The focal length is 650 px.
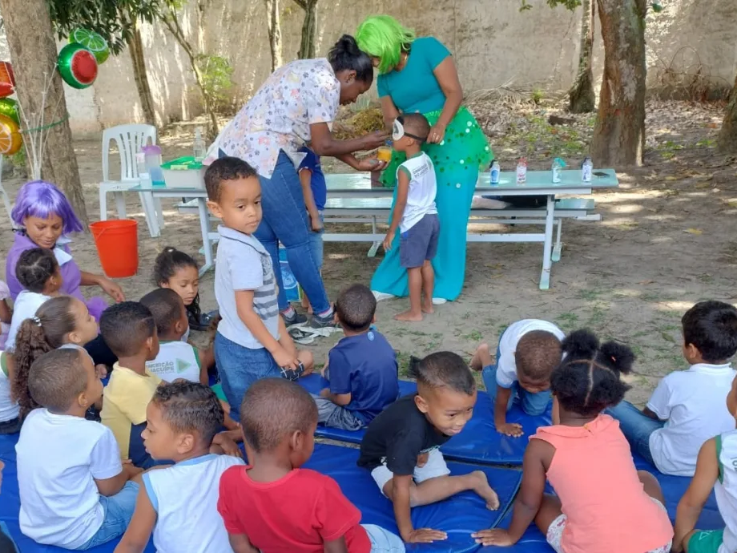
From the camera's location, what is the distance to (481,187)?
14.6ft

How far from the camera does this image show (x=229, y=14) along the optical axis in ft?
38.8

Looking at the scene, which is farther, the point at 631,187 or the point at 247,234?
the point at 631,187

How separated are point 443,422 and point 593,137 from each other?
6.55 m

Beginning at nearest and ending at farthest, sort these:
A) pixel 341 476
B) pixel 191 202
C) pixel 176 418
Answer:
1. pixel 176 418
2. pixel 341 476
3. pixel 191 202

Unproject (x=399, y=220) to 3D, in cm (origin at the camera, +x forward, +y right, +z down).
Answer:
(411, 19, -35)

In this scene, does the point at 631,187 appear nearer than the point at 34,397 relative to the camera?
No

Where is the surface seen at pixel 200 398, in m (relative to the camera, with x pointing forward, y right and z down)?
(1.95, -0.51, 0.37)

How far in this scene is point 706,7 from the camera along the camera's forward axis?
9.83 m

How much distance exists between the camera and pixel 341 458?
2.81 m

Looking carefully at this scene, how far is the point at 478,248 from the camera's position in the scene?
221 inches

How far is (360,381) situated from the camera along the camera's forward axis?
2.77 metres

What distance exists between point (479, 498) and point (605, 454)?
28.4 inches

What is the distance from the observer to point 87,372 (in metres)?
2.18

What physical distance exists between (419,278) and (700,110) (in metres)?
7.66

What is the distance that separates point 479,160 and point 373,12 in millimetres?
8068

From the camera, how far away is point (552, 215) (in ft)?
14.7

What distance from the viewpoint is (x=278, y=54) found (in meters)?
10.2

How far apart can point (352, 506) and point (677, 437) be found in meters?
1.37

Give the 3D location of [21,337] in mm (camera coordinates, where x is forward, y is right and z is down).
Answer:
(2644, -1432, 253)

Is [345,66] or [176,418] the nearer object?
[176,418]

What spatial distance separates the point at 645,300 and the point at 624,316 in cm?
31

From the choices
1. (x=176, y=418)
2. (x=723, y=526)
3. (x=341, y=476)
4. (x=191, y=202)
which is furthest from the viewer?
(x=191, y=202)
